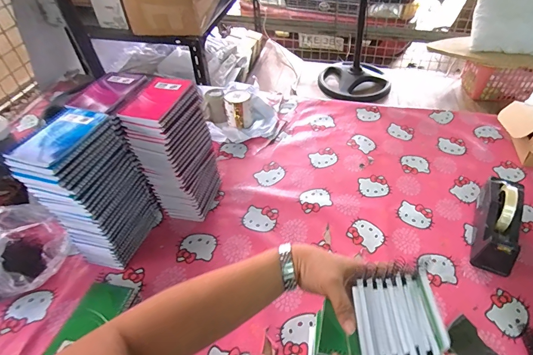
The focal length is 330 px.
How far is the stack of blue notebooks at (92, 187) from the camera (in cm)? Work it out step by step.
Opposite edges: (19, 143), (125, 267)
Actual size ≈ 30.9 cm
Size in pixels = √((125 − 19)² + (267 − 143)²) = 163 px
Distance from the camera = focal length × actual size / size in pixels = 330 × 30.9 / 163 = 62.6 cm
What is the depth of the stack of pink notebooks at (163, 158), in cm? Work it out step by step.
Opposite edges: (148, 81), (205, 217)
Actual size ≈ 32.0 cm
Size in pixels = √((205 − 148)² + (217 − 81)²) = 147 px
Distance from the camera = focal length × actual size / size in pixels = 330 × 32.0 / 147 = 71.8 cm
